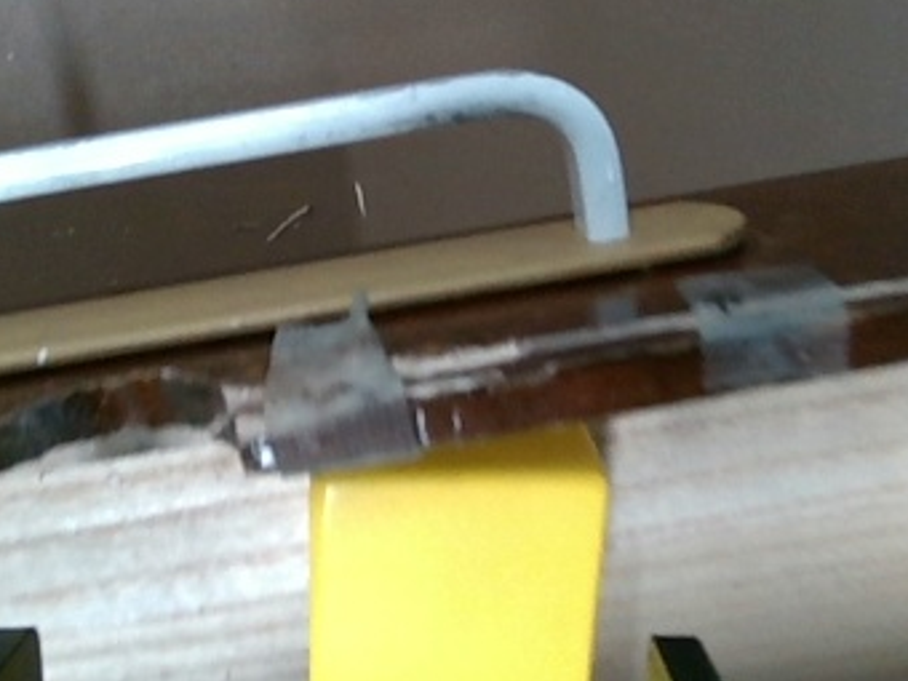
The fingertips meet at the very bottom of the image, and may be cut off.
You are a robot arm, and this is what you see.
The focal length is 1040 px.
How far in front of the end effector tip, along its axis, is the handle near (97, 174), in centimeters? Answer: 1.1 centimeters
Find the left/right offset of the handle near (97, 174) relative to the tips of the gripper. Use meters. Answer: left 0.041 meters
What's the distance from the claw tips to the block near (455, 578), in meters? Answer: 0.020 meters
